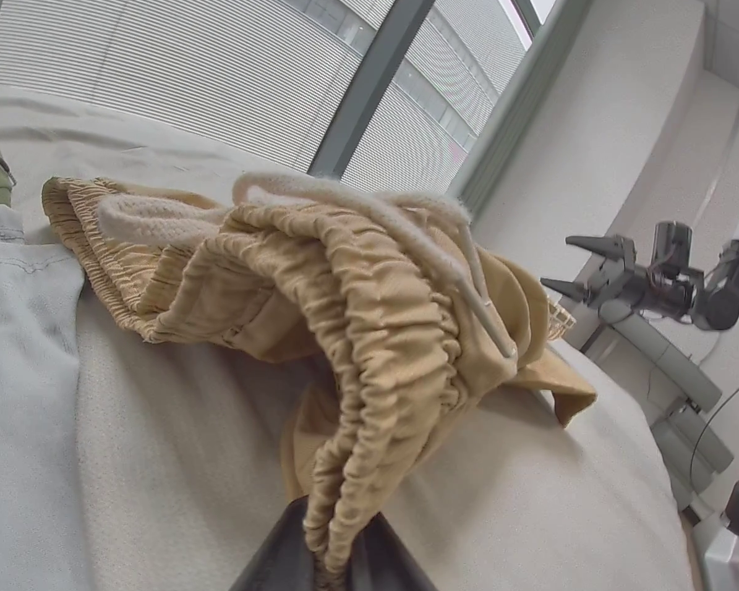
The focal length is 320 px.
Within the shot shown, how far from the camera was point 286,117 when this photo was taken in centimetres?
121.5

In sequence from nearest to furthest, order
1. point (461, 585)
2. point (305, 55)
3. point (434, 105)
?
1. point (461, 585)
2. point (305, 55)
3. point (434, 105)

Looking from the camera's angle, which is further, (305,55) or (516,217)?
(516,217)

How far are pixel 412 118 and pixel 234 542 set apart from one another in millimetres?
1751

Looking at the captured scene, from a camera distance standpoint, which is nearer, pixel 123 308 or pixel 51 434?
pixel 51 434

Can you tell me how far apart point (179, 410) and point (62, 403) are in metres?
0.041

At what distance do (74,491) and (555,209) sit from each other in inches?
88.11

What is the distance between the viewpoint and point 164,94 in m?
0.855

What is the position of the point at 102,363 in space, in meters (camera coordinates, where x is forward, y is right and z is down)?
(0.093, -0.099, 0.023)

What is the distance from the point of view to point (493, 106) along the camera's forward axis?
5.883 feet

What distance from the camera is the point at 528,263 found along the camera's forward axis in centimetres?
192.6

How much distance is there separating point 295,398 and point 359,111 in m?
1.437

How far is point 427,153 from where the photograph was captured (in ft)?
5.588

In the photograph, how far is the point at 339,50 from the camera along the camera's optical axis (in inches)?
46.19

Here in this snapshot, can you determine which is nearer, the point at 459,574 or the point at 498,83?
the point at 459,574

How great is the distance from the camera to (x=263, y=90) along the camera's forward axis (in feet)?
3.554

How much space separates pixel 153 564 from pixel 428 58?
71.72 inches

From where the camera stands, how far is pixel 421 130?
5.223 ft

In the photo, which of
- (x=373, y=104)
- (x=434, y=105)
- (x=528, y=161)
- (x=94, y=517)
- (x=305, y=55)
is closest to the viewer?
(x=94, y=517)

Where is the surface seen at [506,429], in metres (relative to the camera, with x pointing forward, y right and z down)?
(0.229, 0.110, 0.101)

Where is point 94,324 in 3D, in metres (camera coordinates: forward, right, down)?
(0.104, -0.115, 0.009)

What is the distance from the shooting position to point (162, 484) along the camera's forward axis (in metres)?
0.072

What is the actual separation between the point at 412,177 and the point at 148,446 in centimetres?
182.3
